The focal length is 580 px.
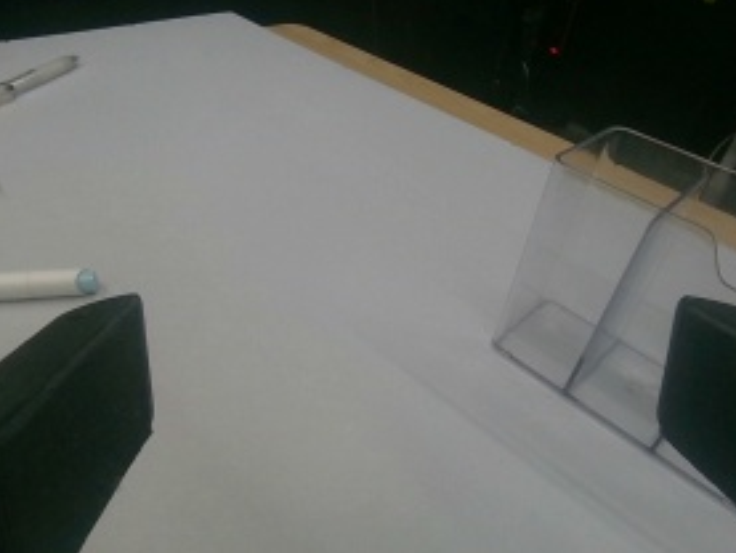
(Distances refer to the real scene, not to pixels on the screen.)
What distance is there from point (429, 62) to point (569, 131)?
661mm

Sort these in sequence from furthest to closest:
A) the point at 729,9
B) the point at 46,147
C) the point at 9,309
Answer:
the point at 729,9
the point at 46,147
the point at 9,309

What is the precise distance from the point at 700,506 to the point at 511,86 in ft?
6.503

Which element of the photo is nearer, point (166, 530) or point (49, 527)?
point (49, 527)

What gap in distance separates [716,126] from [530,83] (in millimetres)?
638

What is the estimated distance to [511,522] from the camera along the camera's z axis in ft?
0.705

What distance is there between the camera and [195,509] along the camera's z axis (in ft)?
0.654

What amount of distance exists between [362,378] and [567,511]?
0.097 metres

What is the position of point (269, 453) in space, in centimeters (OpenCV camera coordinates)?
(-3.8, 6.9, 22.2)

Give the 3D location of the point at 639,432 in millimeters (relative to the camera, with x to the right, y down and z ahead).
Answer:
(115, 66, 250)

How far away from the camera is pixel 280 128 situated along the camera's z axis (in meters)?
0.449

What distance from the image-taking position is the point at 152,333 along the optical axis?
262 mm

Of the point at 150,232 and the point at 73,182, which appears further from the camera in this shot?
the point at 73,182

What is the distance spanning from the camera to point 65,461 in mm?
65

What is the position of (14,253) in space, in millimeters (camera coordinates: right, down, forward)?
(-184, -12, 291)

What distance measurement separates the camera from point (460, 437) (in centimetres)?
24.2

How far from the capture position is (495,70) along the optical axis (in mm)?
1944

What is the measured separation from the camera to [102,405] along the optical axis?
0.073 metres

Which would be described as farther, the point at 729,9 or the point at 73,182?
the point at 729,9

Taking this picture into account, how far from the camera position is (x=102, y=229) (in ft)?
1.042

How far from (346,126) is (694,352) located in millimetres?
410

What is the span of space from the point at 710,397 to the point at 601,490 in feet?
0.552

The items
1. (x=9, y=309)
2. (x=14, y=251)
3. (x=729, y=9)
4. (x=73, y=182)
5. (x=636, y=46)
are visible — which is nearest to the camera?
(x=9, y=309)
